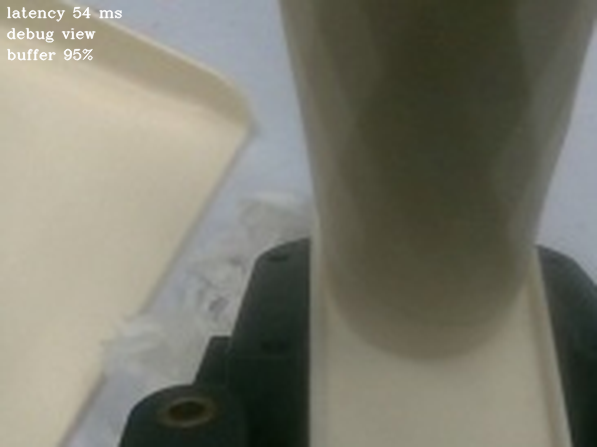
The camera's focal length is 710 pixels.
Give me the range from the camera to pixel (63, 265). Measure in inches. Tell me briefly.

Pixel (63, 265) sits about 6.8 inches away.

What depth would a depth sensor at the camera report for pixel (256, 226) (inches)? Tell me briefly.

Approximately 7.3 inches.

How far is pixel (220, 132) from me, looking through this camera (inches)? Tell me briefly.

Close to 8.0 inches.

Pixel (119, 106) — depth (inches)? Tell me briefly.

About 8.2 inches.

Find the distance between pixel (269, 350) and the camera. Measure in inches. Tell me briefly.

The camera is 3.3 inches from pixel (269, 350).

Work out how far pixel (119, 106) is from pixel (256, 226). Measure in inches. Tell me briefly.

About 2.3 inches.

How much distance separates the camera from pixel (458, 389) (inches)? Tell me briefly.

Approximately 3.1 inches.

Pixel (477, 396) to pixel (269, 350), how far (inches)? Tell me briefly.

roughly 1.0 inches

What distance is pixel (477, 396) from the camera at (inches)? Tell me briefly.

It's about 3.1 inches away.

